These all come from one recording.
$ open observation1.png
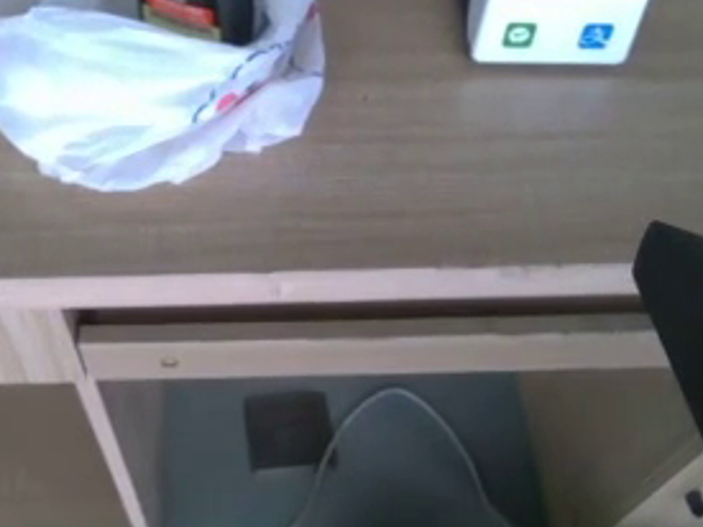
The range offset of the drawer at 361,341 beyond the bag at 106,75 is 12.6 centimeters.
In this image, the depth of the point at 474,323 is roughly 54.6 centimeters.
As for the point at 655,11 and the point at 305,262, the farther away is the point at 655,11.
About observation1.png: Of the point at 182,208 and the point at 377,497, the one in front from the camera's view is the point at 182,208.
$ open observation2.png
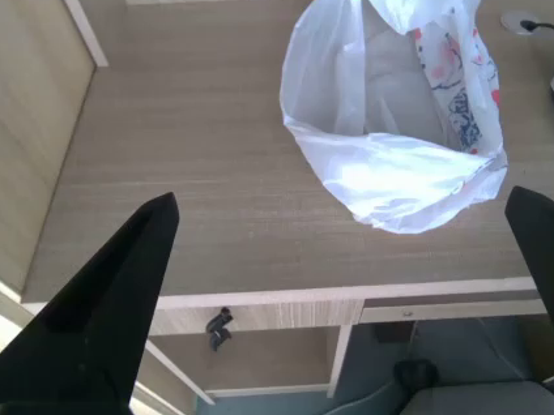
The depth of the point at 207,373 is 90.8 centimeters.
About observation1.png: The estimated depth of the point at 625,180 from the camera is 49.5 centimeters.
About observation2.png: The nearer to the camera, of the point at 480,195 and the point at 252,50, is the point at 480,195.
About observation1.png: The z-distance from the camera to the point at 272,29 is 45.4 centimeters.
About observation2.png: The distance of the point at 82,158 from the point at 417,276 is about 37.1 centimeters.
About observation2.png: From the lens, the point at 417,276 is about 38.7 centimeters away.
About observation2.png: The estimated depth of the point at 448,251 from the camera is 40.1 centimeters.
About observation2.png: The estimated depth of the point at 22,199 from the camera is 41.2 centimeters.
